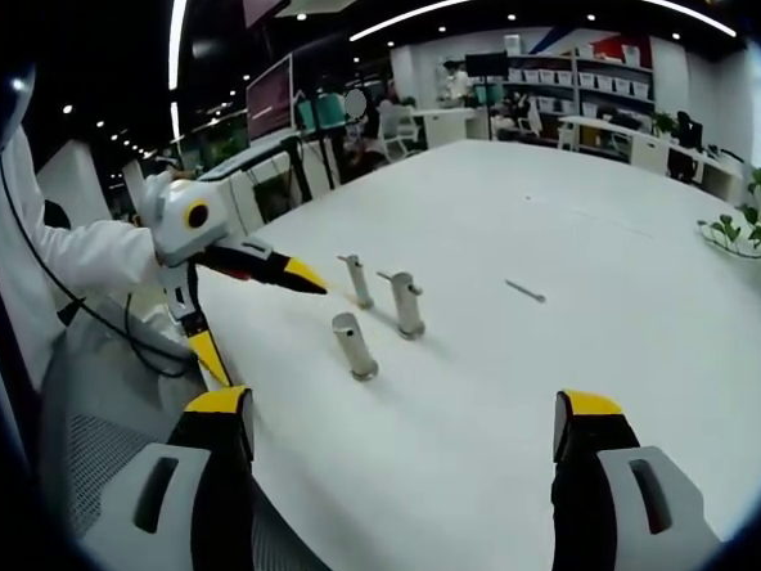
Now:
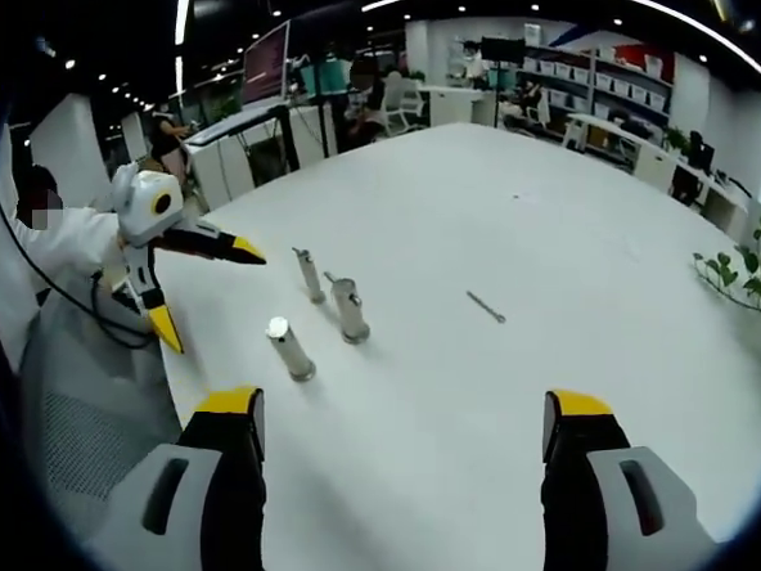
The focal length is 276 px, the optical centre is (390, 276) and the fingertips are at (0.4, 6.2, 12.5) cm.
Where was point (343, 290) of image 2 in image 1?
[401, 283]
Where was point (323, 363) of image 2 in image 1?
[383, 360]
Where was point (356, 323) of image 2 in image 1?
[412, 319]
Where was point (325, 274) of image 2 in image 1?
[378, 274]
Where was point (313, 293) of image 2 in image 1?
[361, 299]
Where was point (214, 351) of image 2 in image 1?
[263, 384]
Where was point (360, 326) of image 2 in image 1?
[416, 322]
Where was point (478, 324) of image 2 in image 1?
[522, 308]
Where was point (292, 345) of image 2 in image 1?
[358, 340]
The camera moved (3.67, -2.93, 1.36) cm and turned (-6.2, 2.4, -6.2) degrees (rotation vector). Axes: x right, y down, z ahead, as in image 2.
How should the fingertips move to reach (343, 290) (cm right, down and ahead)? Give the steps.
In image 1: (401, 283)
Lens distortion: small
With the camera's turn undone = (401, 283) rotated by (6.2, -2.4, 6.2) degrees = (390, 254)
Shift in x = 390 − 343 = 47 px
Pixels from centre = 390 − 390 = 0 px
Depth = (focal length × move right − pixels from centre × move ahead) ÷ shift = (276 × 3.67 − 0 × 1.36) ÷ 47 = (1012.92 − 0) ÷ 47 = 1012.92 ÷ 47 = 21.6 cm
Right of the camera = (x − centre x) × depth ÷ focal length = (343 − 390) × 21.6 ÷ 276 = -3.7 cm
Down from the camera = (y − centre y) × depth ÷ focal length = (290 − 276) × 21.6 ÷ 276 = 1.1 cm
From the fingertips = (right, down, depth) − fingertips = (-3.7, 1.1, 21.6) − (0.4, 6.2, 12.5) = (-4.1, -5.1, 9.1) cm
Would the fingertips close on that exact spot? no
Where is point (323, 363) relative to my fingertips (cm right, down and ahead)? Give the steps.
In image 1: (383, 360)
Lens distortion: too large to triangulate
Depth ≈ 23.3 cm
Right of the camera ≈ -6.0 cm
Down from the camera ≈ 7.8 cm
From the fingertips = (right, down, depth) − fingertips = (-6.0, 7.8, 23.3) − (0.4, 6.2, 12.5) = (-6.4, 1.6, 10.8) cm
Would the fingertips close on that exact spot? no
